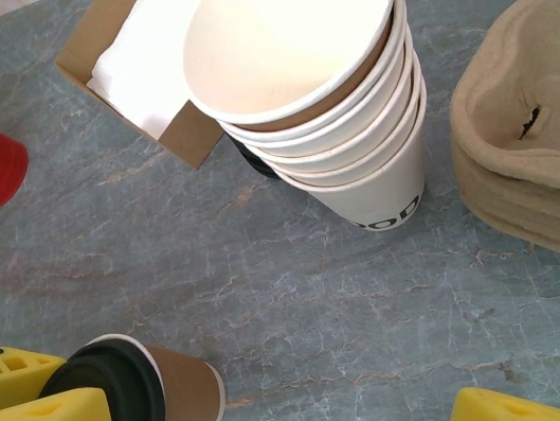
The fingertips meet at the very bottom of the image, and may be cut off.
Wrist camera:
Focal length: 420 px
Operator: How far off is the black lid at (112, 366) from the hand's fingertips (cm)? No need to be exact. Write numbers in words.
Robot: seventeen centimetres
Operator: Quick check: fingertips to the cup at (164, 395), along the approach axis, how far (cm)? No need to be exact. Write numbers in words.
Robot: eleven centimetres
Operator: What lateral offset do the fingertips have to make up to be aligned with the cup at (164, 395) (cm)? No need to be exact. Write numbers in words.
Robot: left seven centimetres
